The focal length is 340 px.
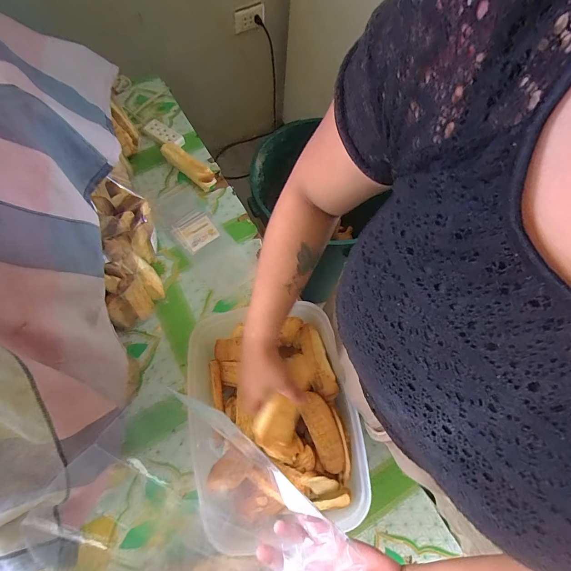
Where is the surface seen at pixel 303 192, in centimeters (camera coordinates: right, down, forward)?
(1.8, -9.5, 34.6)

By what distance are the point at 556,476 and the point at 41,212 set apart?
21.23 inches

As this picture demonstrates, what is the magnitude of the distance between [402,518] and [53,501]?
0.513 meters

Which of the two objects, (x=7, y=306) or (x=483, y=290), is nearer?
(x=483, y=290)

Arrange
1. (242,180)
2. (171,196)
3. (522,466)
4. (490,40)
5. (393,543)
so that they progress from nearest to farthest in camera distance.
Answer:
1. (490,40)
2. (522,466)
3. (393,543)
4. (171,196)
5. (242,180)

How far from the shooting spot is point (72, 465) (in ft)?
1.323

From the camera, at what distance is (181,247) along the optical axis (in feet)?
2.426

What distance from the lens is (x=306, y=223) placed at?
36.4 centimetres

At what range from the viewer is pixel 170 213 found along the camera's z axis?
0.766 m

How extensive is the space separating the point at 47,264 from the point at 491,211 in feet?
1.500

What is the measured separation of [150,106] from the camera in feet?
2.872

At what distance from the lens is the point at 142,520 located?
544 millimetres

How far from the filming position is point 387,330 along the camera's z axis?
21.1cm

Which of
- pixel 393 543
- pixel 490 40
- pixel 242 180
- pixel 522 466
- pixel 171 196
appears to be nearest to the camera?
pixel 490 40

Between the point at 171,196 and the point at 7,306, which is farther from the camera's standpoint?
the point at 171,196

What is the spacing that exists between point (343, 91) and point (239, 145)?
141.3cm

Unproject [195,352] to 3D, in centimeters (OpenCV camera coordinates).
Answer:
(-15.0, 11.2, 56.5)

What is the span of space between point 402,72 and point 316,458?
0.511m

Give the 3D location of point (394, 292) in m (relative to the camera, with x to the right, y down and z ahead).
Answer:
(0.066, 0.004, 0.205)

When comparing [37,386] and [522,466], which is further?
[37,386]

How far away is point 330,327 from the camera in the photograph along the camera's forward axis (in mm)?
542

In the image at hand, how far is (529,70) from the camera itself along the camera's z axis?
0.141 m

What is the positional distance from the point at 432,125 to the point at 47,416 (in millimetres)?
452
